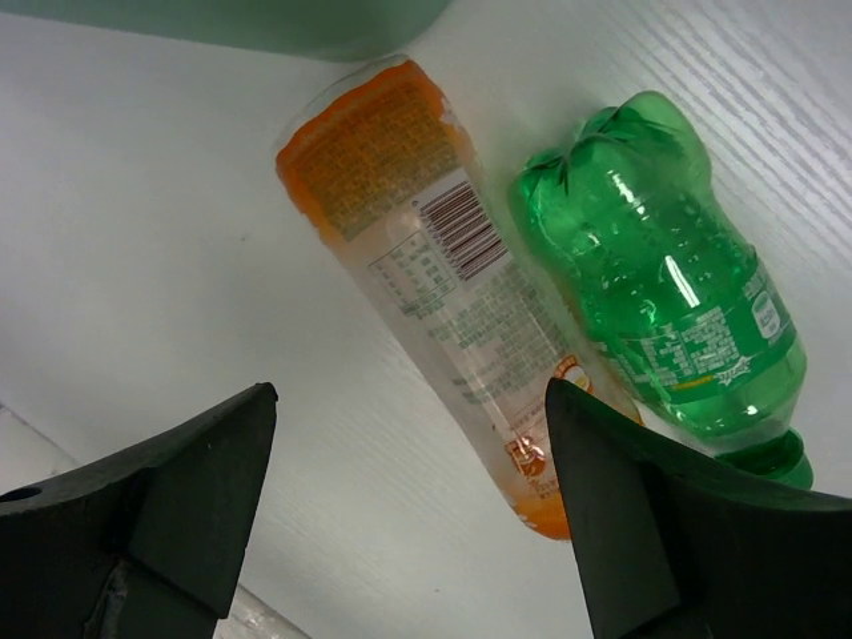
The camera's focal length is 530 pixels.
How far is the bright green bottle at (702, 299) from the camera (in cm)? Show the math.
Physical span: about 5.5 cm
Endpoints: (601, 351), (764, 269)
Span in pixels = sqrt((764 - 601)^2 + (351 - 269)^2) = 182 px
Depth = focal length * physical span / span in pixels = 530 * 5.5 / 182 = 16.0 cm
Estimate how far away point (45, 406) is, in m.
0.303
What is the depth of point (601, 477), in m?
0.103
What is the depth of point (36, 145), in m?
0.245
